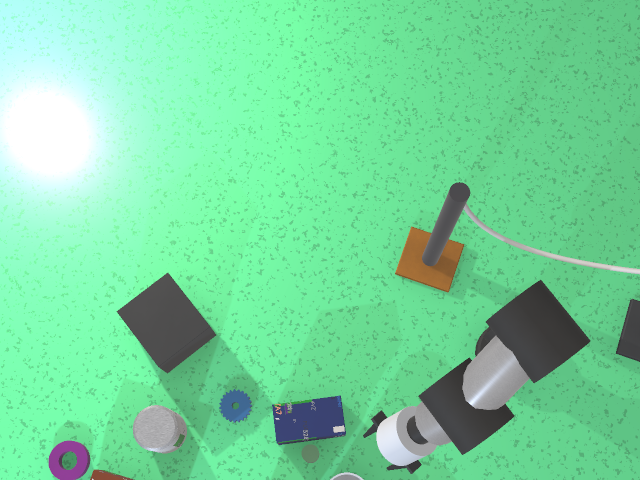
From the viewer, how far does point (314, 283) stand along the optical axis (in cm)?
165.1

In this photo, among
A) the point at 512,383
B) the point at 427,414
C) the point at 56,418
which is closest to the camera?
the point at 512,383

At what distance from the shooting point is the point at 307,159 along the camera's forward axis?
1.72 metres

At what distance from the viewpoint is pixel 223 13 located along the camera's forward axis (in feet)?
5.90

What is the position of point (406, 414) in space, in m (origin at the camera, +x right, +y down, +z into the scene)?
(0.121, 0.243, 1.256)

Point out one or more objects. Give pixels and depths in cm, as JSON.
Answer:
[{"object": "box", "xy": [308, 420], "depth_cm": 150.8}]

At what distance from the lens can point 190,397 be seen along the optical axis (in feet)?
5.24

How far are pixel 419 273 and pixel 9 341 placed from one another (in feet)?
2.46

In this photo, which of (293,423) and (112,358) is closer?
(293,423)

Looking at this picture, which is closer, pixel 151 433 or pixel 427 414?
pixel 427 414

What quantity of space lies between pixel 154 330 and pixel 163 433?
0.18m

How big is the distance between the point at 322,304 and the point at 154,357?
12.50 inches

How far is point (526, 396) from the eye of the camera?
5.229 ft

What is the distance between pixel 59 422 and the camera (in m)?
1.59

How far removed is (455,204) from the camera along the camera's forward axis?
1288 mm

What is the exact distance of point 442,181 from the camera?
1.70m

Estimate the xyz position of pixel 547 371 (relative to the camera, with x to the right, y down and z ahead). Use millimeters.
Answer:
(265, 153, 1048)

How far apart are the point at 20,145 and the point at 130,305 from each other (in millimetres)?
423
